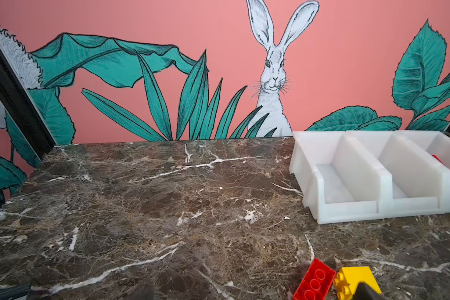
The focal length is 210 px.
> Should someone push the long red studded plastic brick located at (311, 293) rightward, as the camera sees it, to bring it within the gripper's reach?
no
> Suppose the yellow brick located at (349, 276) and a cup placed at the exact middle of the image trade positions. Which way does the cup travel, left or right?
right
